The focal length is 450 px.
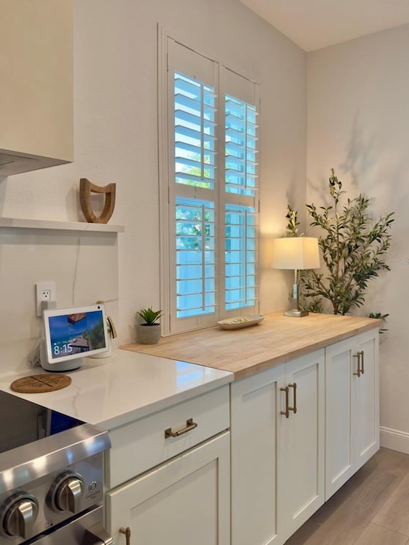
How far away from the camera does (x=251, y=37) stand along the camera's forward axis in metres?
2.66

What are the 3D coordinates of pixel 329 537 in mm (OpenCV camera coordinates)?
(574, 1215, 2100)

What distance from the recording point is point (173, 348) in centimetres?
186

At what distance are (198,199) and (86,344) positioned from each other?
105 cm

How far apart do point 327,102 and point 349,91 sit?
0.17 m

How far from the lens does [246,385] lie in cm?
160

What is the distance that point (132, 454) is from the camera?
118 centimetres

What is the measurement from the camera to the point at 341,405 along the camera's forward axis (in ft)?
7.44

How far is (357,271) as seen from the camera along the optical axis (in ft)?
9.56

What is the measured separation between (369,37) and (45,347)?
2.85 metres

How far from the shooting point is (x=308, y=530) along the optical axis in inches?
84.7

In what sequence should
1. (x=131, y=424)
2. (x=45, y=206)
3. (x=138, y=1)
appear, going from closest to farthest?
1. (x=131, y=424)
2. (x=45, y=206)
3. (x=138, y=1)

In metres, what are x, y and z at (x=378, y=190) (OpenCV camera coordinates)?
(1.15, -0.54, 2.96)

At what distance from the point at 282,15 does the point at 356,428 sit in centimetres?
244

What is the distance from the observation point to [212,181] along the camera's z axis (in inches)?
93.3

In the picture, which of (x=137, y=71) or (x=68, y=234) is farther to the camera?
(x=137, y=71)

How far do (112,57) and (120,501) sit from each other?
5.46 feet

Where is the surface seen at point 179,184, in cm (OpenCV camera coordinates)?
(-12, -43, 219)

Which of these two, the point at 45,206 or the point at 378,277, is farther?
the point at 378,277

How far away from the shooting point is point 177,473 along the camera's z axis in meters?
1.31

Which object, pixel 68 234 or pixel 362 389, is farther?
pixel 362 389

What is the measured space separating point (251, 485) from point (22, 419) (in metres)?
0.92

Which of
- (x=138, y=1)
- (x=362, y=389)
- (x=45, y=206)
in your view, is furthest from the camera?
(x=362, y=389)
